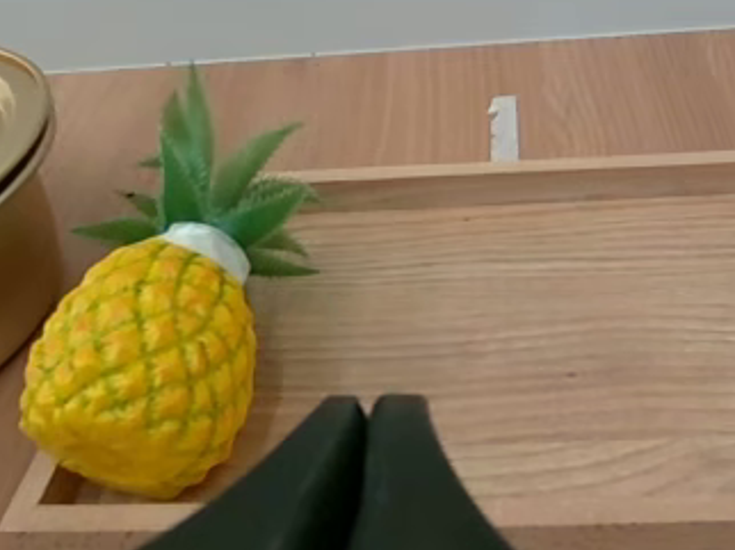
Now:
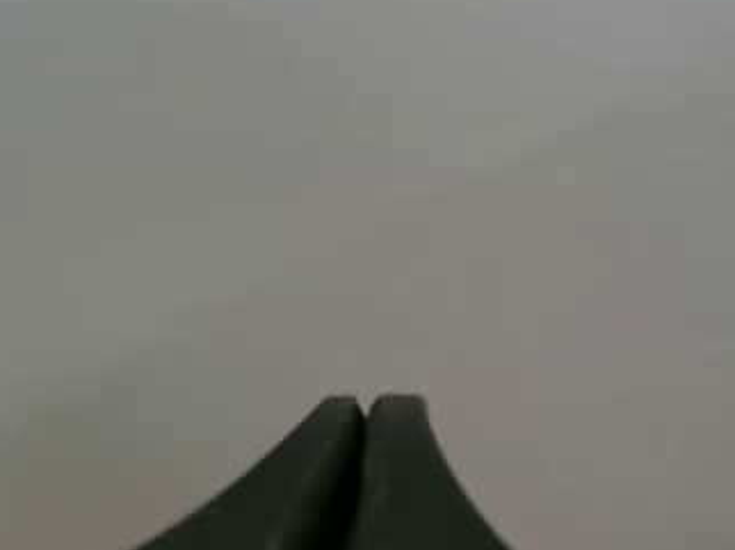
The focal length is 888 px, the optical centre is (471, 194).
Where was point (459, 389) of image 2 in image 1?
out of view
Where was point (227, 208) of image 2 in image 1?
out of view
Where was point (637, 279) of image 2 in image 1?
out of view
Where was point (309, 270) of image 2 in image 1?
out of view
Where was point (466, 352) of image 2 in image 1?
out of view
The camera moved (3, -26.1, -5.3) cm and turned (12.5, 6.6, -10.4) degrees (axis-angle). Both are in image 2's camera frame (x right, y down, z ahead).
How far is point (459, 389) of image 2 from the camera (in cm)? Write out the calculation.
In image 1: out of view, so can't triangulate
Depth: about 44.5 cm
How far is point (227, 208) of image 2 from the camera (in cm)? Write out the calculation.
In image 1: out of view, so can't triangulate
Depth: about 40.1 cm
